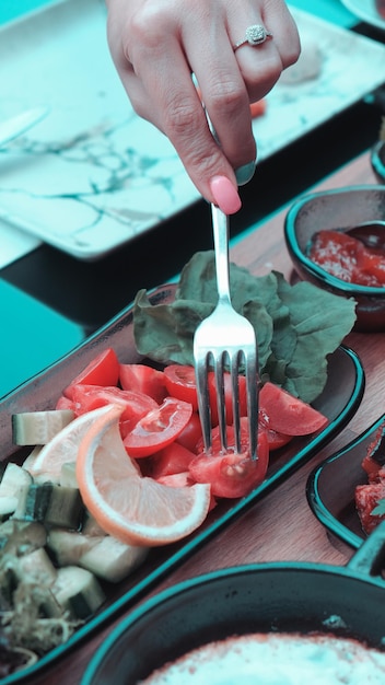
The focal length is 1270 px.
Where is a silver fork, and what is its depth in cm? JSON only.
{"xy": [226, 351], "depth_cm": 54.3}
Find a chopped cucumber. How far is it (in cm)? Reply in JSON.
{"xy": [96, 554], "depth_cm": 50.1}
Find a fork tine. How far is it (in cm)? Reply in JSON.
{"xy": [253, 401], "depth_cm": 52.9}
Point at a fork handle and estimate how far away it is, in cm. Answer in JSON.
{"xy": [221, 252], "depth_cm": 56.2}
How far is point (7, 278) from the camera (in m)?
0.69
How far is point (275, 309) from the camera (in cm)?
59.8
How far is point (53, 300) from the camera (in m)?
0.68
